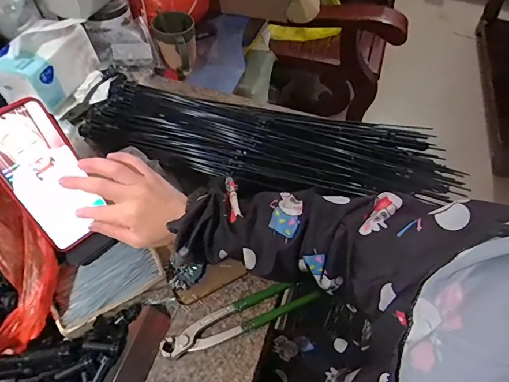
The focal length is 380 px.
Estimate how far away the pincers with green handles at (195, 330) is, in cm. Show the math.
Edges: (168, 358), (319, 291)
True span ≈ 20.0 cm
Span in the image = √((319 - 168)² + (358 - 291)²) = 165 px
Distance from the camera = focal length · true span / span in the image = 380 · 20.0 / 165 = 46.1 cm
